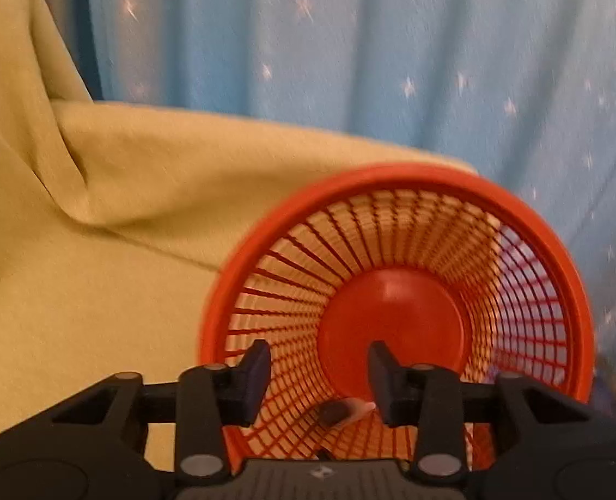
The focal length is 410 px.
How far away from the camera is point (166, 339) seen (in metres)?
0.395

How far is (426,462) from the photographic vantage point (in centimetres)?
6.1

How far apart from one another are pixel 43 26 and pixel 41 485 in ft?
1.670

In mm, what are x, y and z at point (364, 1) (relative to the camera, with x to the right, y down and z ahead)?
(63, -290, 410)

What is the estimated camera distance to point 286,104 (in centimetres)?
48.4

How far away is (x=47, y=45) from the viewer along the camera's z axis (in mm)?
370

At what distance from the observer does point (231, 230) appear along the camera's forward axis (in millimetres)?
439

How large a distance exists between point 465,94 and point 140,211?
0.427 m

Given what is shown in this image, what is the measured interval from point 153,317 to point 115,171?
0.578 feet

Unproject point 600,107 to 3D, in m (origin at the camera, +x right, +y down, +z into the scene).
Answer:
(0.376, -0.187, 0.403)

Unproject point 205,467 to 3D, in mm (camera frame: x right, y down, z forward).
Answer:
(-18, 37, 61)

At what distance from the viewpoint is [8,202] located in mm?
367

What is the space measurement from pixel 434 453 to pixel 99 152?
47.3 cm

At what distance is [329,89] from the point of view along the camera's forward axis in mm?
473

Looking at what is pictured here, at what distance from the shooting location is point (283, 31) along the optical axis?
1.402ft

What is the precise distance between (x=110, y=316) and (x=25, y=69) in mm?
295

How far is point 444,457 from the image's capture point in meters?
0.062

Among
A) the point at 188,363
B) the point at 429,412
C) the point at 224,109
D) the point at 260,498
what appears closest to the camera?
the point at 260,498

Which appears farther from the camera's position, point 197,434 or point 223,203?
point 223,203

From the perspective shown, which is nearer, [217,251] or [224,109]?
[217,251]

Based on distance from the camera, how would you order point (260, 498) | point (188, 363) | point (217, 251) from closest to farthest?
point (260, 498), point (188, 363), point (217, 251)

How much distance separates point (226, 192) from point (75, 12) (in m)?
0.385

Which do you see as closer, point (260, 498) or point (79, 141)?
point (260, 498)
